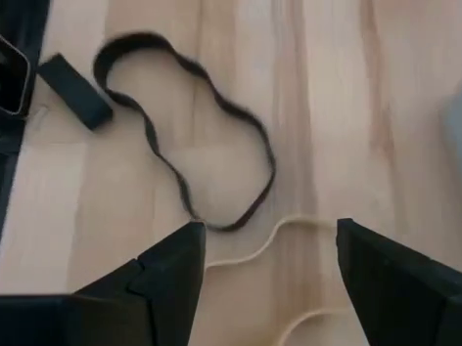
Estimate the distance from the camera to the small black block. Give it in mm.
It's roughly 196 mm from the lens.
Could you tell me the width of the small black block in mm?
Around 19 mm, I'd say.
